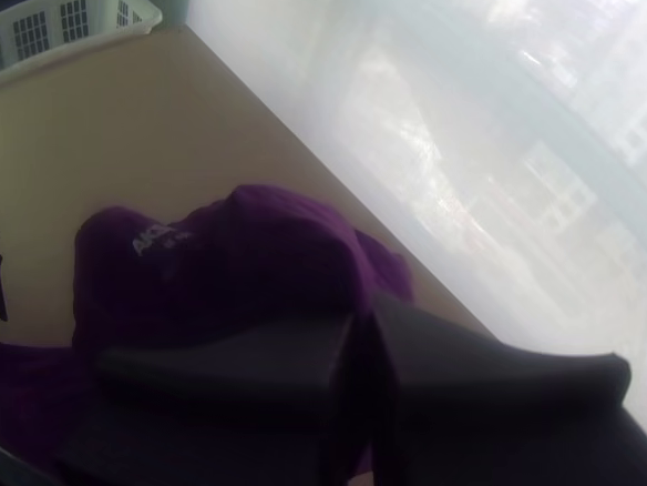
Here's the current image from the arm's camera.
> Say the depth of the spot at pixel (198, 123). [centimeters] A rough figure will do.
~54 centimeters.
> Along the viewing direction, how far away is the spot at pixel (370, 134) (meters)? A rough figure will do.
~0.77 meters.
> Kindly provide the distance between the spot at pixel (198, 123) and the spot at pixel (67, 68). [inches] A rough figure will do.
~12 inches.
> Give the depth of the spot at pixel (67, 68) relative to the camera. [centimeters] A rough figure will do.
~52 centimeters.
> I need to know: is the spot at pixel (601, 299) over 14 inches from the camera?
Yes.
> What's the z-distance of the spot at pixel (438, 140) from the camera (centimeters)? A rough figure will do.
~66 centimeters.
